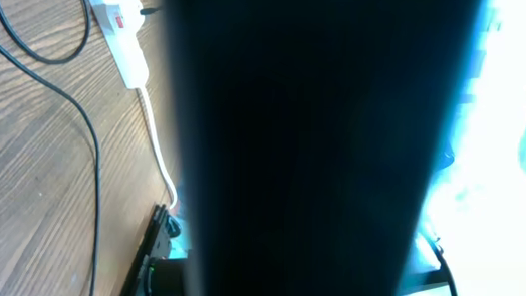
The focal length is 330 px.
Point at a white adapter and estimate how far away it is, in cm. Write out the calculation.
Position in the image: (115, 8)
Edges: (102, 27), (139, 11)
Span in pixels = √((139 - 102)² + (27 - 11)²) = 40 px
Physical span ≈ 6.0 cm
Distance = focal length × physical span / span in pixels = 330 × 6.0 / 40 = 49.5 cm
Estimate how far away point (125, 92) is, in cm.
56.6
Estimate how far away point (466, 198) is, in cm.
112.5
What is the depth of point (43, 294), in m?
0.344
